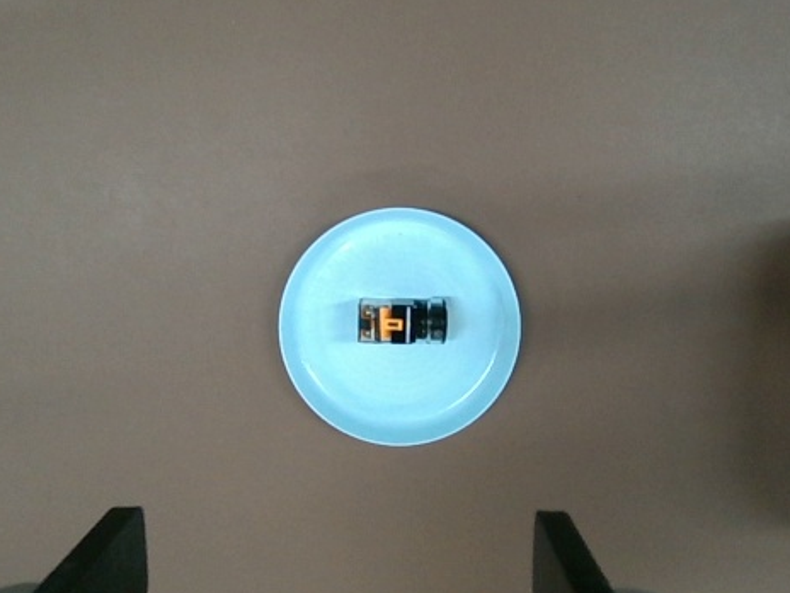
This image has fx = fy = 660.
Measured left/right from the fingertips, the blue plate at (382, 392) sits 10 mm right.
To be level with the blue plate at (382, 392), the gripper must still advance 361 mm.
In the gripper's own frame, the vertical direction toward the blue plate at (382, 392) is down.
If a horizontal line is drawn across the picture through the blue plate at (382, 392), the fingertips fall below it.
